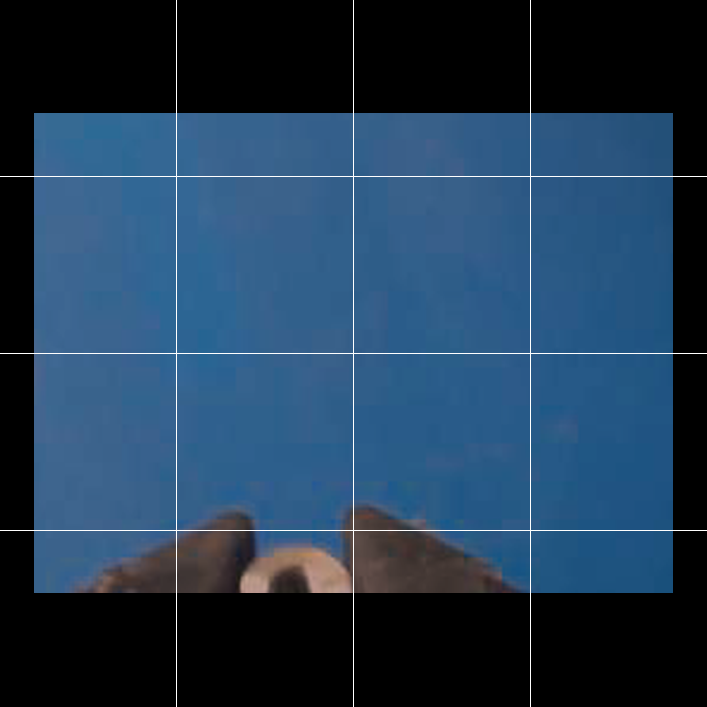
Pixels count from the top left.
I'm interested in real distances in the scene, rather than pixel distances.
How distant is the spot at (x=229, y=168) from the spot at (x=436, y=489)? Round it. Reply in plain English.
In the real scene, the spot at (x=436, y=489) and the spot at (x=229, y=168) are separated by 8 cm, point to point.

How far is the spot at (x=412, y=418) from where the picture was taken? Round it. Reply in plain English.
The estimated depth of the spot at (x=412, y=418) from the camera is 28 cm.

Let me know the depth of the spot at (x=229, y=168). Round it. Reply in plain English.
The distance between the lens and the spot at (x=229, y=168) is 31 cm.

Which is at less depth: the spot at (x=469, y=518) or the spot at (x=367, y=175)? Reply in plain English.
Comparing the spot at (x=469, y=518) with the spot at (x=367, y=175), the nearer to the camera is the spot at (x=469, y=518).

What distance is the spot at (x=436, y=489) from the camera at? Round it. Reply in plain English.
From the lens, the spot at (x=436, y=489) is about 27 cm away.

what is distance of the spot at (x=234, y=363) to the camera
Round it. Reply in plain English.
In camera coordinates, the spot at (x=234, y=363) has a depth of 29 cm.

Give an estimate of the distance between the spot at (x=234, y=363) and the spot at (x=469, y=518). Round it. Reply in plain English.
The spot at (x=234, y=363) and the spot at (x=469, y=518) sit about 5 cm from each other.

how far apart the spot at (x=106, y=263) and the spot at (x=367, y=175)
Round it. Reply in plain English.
The vector from the spot at (x=106, y=263) to the spot at (x=367, y=175) has a length of 6 cm.

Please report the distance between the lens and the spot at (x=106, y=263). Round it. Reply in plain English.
Seen from the camera, the spot at (x=106, y=263) lies at a depth of 30 cm.

